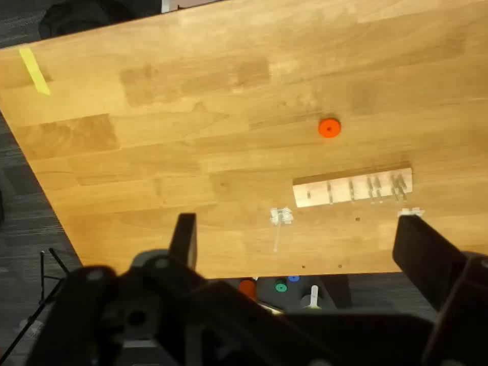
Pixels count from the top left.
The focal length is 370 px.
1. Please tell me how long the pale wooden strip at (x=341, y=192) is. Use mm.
219
